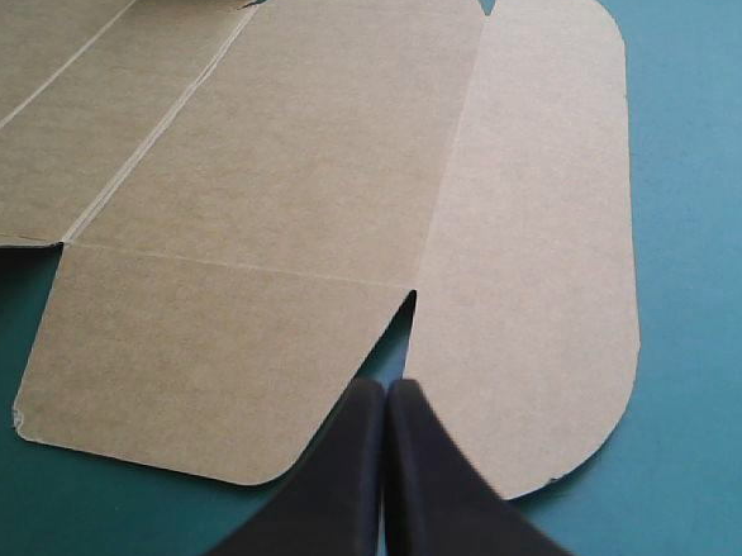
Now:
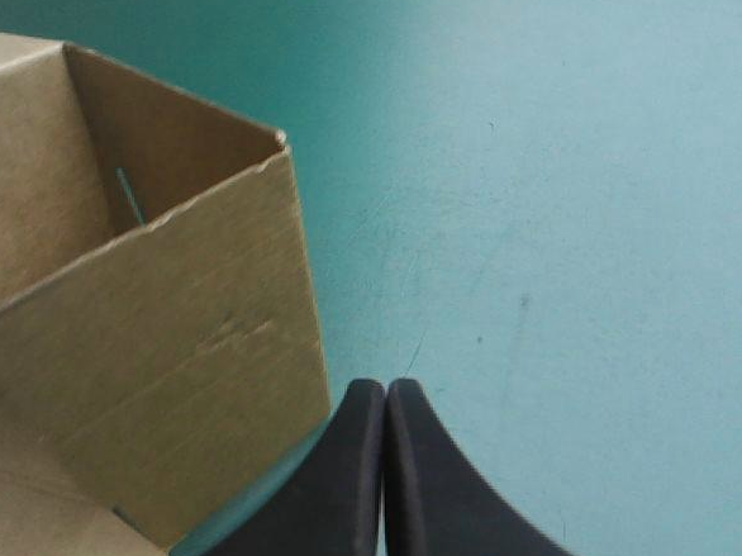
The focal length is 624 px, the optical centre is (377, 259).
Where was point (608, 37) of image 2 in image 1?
out of view
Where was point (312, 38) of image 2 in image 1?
out of view
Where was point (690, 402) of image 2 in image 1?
[737, 216]
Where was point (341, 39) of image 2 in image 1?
out of view
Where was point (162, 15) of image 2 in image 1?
out of view
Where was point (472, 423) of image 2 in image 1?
[515, 227]
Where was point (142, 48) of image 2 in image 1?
out of view
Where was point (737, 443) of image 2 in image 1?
out of view
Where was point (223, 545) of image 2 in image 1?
on the gripper
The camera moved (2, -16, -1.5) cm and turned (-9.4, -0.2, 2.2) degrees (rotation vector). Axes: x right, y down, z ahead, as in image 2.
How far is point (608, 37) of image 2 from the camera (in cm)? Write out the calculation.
In image 1: out of view, so can't triangulate
Estimated depth ≈ 50.4 cm
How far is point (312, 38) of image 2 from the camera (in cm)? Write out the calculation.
In image 1: out of view, so can't triangulate
Estimated depth ≈ 51.5 cm
